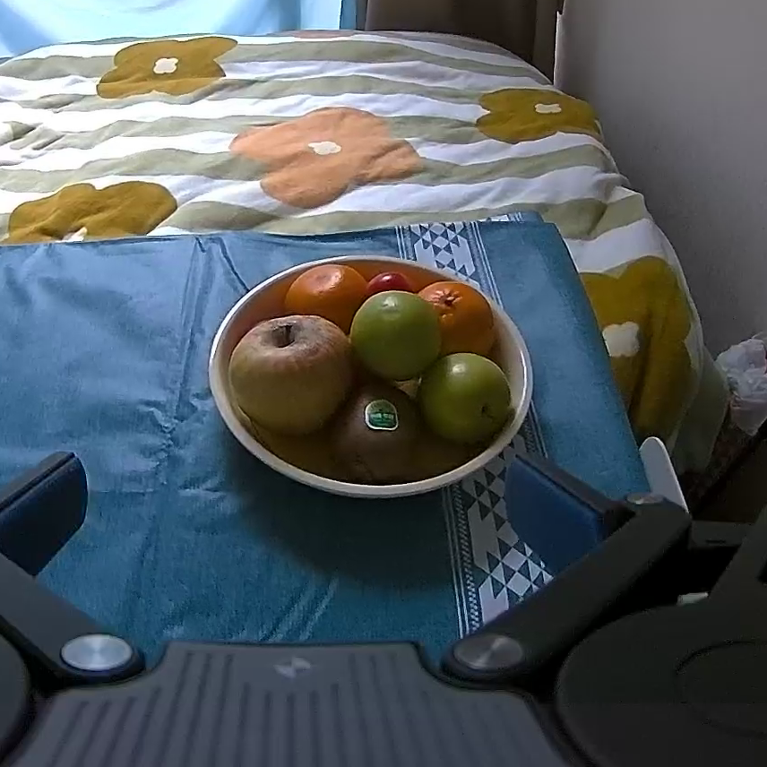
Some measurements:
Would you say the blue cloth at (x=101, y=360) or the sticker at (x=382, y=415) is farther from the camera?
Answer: The farther one is the blue cloth.
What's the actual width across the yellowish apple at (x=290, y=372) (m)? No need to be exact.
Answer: It's about 0.07 m across.
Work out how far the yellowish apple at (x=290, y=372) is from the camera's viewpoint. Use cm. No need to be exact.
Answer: The yellowish apple at (x=290, y=372) sits about 37 cm away.
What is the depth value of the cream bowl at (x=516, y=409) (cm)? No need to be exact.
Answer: Its depth is about 38 cm.
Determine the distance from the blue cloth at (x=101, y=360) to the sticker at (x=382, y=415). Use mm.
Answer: Approximately 210 mm.
